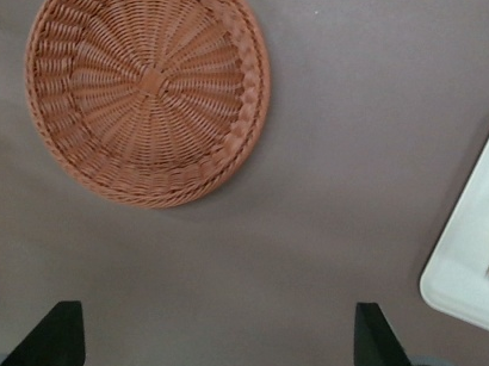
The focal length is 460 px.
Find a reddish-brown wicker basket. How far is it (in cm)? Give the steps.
Pixel: (149, 68)
Edge pixels: (26, 77), (268, 77)
Apparent size = 268 - 26 = 242 px
Real size ≈ 28.7 cm
Distance = focal length * real size / apparent size = 460 * 28.7 / 242 = 54.6 cm
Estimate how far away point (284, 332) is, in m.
0.615
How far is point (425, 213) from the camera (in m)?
0.567
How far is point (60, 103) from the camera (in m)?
0.572
